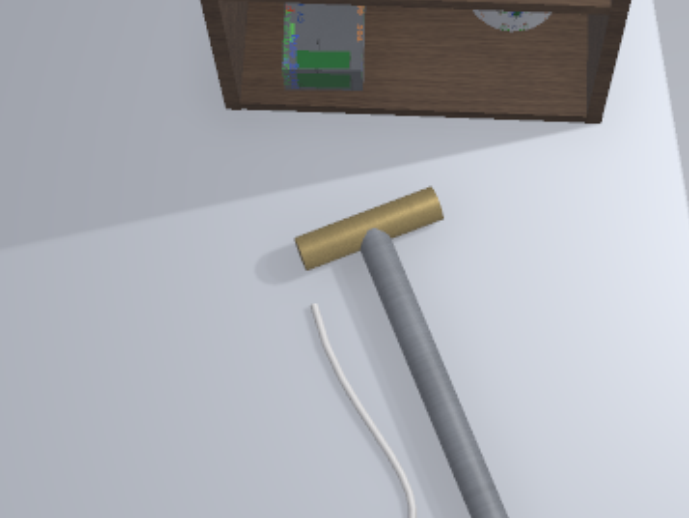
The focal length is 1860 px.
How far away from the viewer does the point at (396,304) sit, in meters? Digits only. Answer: 1.36
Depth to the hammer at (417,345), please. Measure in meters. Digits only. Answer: 1.35
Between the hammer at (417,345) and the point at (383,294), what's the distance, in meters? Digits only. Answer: 0.05
